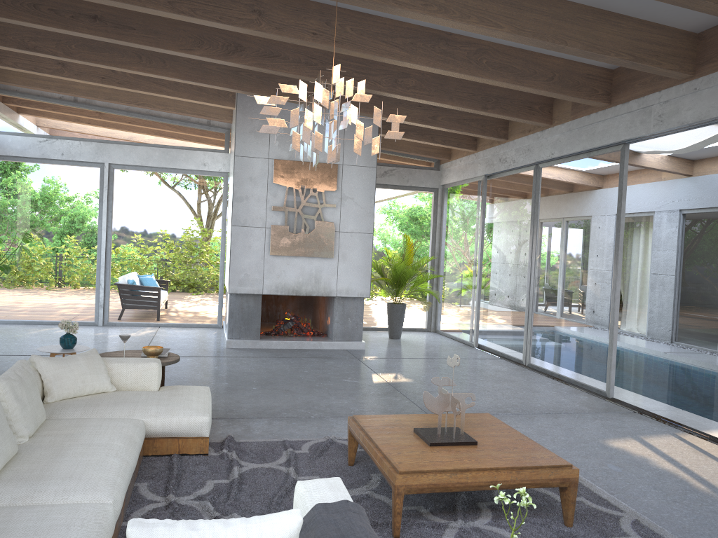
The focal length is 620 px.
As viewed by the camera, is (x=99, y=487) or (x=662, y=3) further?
(x=662, y=3)

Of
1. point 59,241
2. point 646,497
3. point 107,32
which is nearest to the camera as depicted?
point 646,497

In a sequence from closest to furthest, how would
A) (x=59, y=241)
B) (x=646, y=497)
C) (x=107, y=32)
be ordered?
(x=646, y=497) < (x=107, y=32) < (x=59, y=241)

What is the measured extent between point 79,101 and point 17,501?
8.81 metres

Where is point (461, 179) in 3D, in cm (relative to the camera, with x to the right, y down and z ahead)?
(174, -152, 1055)

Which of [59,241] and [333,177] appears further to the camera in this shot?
[59,241]

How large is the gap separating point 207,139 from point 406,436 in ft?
26.5

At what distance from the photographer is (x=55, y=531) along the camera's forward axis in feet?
7.95

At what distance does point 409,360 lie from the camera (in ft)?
27.7

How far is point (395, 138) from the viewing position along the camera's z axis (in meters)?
3.43

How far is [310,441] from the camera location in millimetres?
4668

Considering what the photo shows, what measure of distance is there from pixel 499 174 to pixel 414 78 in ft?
8.96

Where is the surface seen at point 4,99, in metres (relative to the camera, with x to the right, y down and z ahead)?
(-5.61, -2.68, 9.83)

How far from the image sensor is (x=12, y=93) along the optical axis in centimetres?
982

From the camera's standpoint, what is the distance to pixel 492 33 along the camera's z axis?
16.7 feet

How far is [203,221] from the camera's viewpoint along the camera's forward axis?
34.9 feet

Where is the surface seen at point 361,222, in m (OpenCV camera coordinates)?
(0.04, -0.68, 9.07)

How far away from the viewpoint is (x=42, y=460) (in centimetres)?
315

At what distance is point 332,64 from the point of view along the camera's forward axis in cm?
708

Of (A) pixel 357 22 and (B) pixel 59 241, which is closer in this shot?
(A) pixel 357 22

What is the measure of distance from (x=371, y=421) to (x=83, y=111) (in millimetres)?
8375

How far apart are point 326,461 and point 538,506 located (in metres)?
1.41

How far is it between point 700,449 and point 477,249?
5312 millimetres
